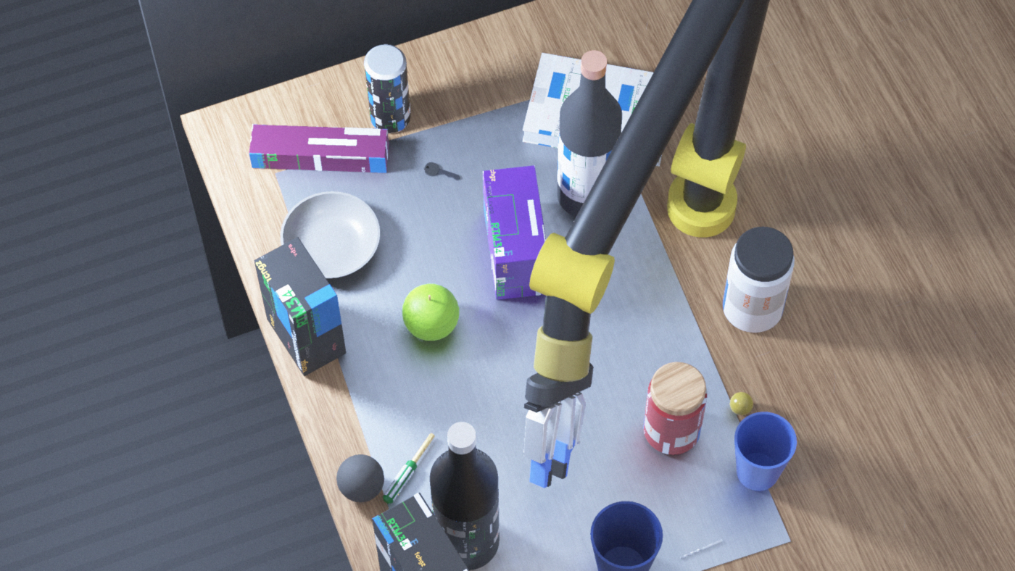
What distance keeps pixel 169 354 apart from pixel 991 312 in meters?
1.383

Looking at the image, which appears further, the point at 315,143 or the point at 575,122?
the point at 315,143

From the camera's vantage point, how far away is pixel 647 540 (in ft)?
8.218

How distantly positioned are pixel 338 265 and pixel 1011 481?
0.866 metres

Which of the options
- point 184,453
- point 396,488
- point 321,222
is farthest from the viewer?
point 184,453

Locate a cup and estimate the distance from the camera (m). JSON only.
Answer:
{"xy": [763, 449], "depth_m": 2.596}

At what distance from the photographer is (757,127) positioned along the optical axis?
282.9 centimetres

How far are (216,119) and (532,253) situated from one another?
19.44 inches

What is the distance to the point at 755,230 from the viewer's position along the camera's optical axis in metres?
2.589

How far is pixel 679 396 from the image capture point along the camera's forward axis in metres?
2.508

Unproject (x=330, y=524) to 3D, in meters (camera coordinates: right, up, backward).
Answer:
(-0.271, -0.368, -3.333)

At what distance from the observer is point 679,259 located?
107.73 inches

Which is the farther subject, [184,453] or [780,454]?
[184,453]

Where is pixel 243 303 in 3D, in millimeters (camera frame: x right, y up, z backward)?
(-415, -28, -3405)

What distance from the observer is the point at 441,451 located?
2611 millimetres

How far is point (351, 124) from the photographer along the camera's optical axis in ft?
9.296

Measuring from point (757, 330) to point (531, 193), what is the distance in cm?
32.7

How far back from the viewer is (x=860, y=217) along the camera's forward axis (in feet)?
9.071
